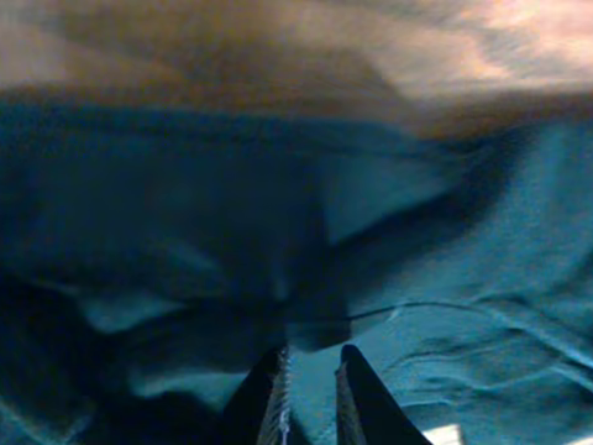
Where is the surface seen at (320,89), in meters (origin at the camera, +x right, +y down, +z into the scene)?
(0.006, -0.035, 0.105)

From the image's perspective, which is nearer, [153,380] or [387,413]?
[387,413]

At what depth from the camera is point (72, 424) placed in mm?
129

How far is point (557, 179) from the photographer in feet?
0.414

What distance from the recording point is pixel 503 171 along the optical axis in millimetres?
119

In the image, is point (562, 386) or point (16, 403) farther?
point (562, 386)

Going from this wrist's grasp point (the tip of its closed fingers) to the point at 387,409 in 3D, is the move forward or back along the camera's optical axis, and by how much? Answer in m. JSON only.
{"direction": "back", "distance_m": 0.032}

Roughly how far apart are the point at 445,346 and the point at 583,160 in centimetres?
8.0

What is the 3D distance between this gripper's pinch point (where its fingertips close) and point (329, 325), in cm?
3.7

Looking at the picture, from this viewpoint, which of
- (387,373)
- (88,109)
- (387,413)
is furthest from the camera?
(387,373)

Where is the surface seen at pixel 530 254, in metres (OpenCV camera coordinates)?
(0.082, 0.011, 0.138)

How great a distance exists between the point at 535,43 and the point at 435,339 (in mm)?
102

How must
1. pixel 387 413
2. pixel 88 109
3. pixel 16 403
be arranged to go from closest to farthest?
pixel 387 413 → pixel 88 109 → pixel 16 403

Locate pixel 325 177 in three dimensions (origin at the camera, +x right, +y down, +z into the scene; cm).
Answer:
(0.8, -1.3, 11.3)

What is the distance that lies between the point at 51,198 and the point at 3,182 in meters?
0.011

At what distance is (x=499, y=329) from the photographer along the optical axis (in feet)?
0.498

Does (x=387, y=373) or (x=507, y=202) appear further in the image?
(x=387, y=373)

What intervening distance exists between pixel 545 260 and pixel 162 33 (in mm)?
141

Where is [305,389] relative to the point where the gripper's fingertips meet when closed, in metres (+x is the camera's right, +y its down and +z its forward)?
(0.002, 0.026, 0.048)

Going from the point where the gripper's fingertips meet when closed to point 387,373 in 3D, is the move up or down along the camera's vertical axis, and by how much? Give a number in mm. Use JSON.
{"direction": "down", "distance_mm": 23}

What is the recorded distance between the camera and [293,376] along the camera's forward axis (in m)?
0.140

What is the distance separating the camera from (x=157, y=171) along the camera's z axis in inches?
4.16

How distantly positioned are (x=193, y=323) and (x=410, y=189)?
7.7cm

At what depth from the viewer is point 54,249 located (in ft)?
0.361

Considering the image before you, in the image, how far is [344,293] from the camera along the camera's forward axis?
128 mm

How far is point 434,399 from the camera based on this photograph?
161 millimetres

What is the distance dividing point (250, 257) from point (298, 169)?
0.098ft
